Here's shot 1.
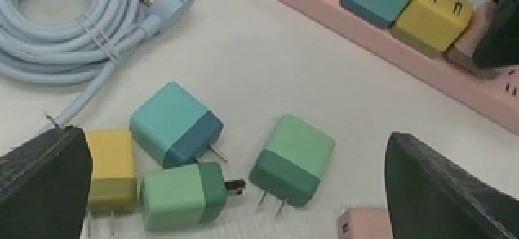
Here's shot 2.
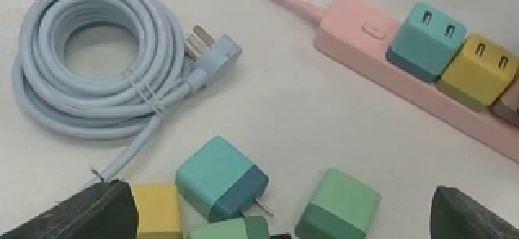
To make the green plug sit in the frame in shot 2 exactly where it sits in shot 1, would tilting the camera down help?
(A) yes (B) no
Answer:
A
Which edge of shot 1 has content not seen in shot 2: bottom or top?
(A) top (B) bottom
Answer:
B
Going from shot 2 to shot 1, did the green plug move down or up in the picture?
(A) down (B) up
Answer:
B
